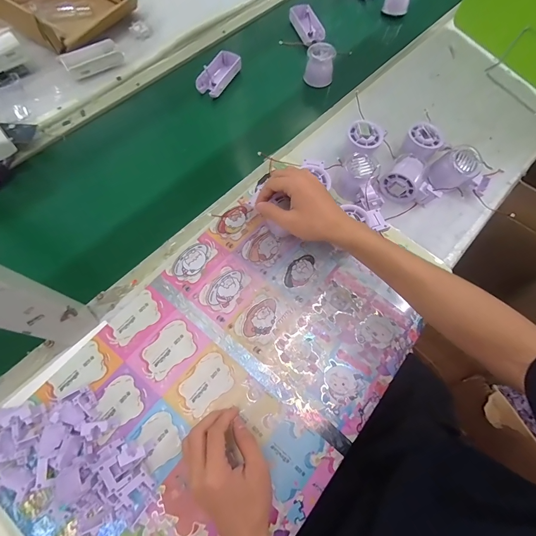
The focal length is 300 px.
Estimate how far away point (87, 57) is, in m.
0.568
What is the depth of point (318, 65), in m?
0.580
